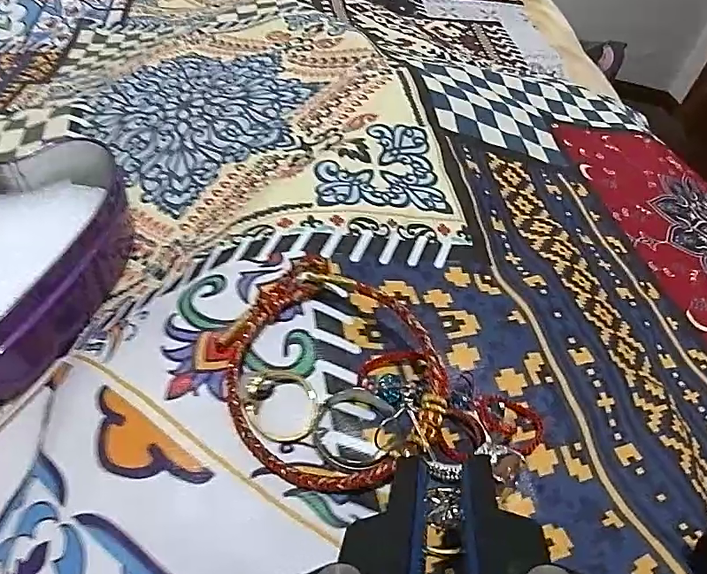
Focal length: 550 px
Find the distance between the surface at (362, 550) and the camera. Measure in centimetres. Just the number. 8.4
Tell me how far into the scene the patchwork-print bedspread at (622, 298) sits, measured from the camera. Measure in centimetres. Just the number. 20.1
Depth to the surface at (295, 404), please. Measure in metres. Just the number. 0.140
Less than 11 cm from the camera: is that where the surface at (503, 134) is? No
